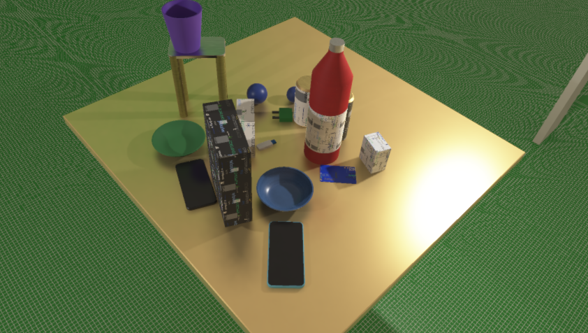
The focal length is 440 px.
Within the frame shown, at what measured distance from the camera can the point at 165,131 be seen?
1101 millimetres

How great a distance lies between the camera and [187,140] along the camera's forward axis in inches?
43.24

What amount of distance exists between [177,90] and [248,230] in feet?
1.342

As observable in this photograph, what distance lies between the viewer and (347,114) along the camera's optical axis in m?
1.061

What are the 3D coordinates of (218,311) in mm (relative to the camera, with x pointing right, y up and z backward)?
(-295, -564, -1716)

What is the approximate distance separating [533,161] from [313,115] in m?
1.881

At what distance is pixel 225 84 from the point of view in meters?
1.102

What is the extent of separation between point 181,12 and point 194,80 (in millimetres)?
267

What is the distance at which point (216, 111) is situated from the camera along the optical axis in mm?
860

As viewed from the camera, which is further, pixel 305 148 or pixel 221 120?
pixel 305 148

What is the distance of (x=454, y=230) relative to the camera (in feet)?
6.703

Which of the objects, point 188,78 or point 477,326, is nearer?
point 188,78

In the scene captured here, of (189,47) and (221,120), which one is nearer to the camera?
(221,120)

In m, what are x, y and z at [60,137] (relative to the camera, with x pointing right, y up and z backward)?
(-1.222, 0.152, -2.305)

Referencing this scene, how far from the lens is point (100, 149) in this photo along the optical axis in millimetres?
1066

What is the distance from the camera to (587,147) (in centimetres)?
248.1

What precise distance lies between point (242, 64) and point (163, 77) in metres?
0.238

